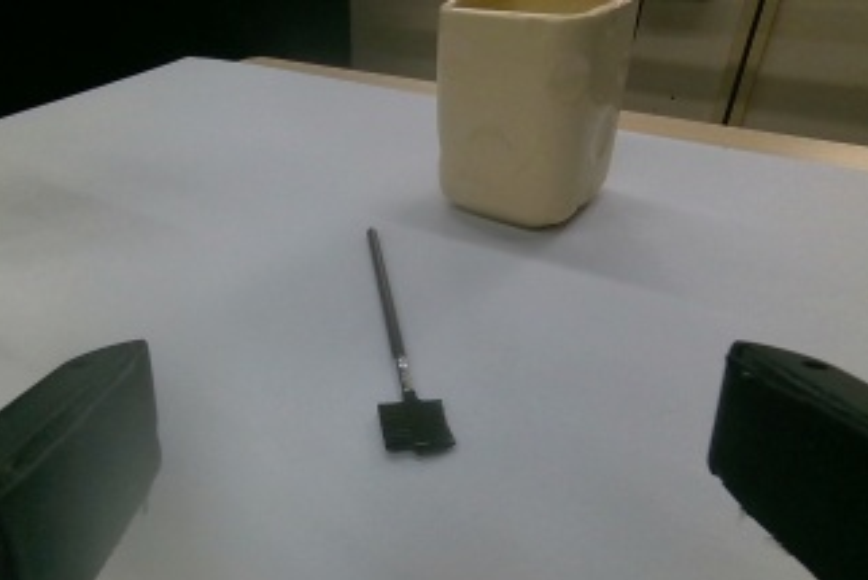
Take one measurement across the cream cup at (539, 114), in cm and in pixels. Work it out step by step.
Real size: about 9.5 cm
Edge pixels: (438, 114), (618, 114)
Size in pixels = 618 - 438 = 180 px
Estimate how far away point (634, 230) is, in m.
0.32
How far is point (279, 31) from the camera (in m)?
1.24
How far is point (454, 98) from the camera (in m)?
0.30
